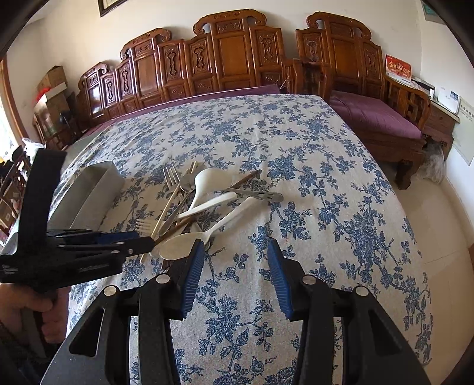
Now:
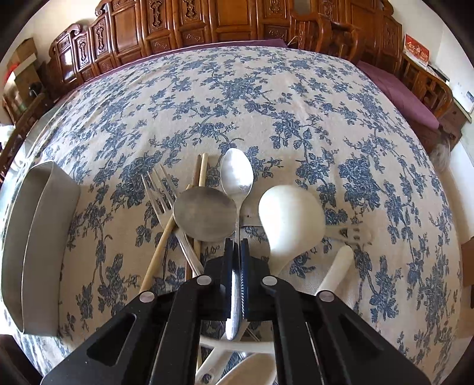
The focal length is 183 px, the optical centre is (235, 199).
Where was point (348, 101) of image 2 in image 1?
[296, 126]
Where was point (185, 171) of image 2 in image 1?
[186, 169]
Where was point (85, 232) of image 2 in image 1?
[126, 198]
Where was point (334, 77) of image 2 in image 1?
[294, 111]
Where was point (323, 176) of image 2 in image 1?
[256, 167]
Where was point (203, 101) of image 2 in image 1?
[200, 137]
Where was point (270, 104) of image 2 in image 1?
[237, 136]
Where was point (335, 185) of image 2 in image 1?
[262, 170]
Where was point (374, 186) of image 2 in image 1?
[292, 169]
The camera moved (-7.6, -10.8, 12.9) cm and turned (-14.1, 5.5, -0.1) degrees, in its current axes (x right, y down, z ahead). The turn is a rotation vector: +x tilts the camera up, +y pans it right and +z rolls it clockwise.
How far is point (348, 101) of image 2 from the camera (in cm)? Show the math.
Same point in image 1: (296, 126)
Lens distortion: too large to triangulate
Depth by eye: about 22.3 cm
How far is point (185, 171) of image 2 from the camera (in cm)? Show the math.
Same point in image 1: (186, 169)
Lens distortion: small
With the camera's turn undone = (186, 169) rotated by (14.1, -5.5, 0.1) degrees = (162, 118)
Parallax in y = 118 - 171 = -53 px
Pixels from centre = 118 - 199 = -81 px
Depth = (focal length * move down - pixels from centre * move ahead) / parallax = (183 * (-10.8) - (-81) * 12.9) / (-53) = (-1976.4 - (-1044.9)) / (-53) = -931.5 / (-53) = 17.6 cm
